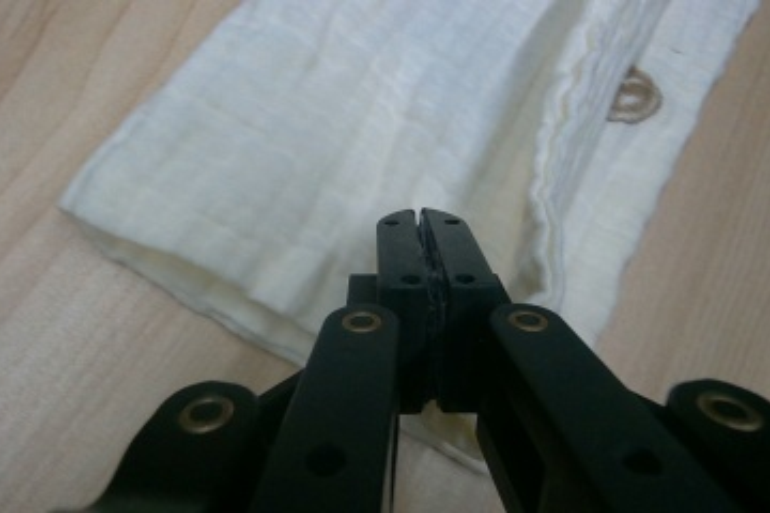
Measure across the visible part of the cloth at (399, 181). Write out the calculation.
True size ≈ 17.5 cm
Opposite edges: (73, 181), (664, 181)
Size in the image = 664 - 73 = 591 px
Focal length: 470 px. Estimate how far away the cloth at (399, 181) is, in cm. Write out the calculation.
Depth = focal length × true size / size in the image = 470 × 17.5 / 591 = 13.9 cm
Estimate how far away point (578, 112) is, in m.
0.149
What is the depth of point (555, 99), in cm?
14.9
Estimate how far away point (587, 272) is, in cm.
13.7
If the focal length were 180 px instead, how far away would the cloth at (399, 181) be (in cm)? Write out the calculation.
Depth = focal length × true size / size in the image = 180 × 17.5 / 591 = 5.3 cm
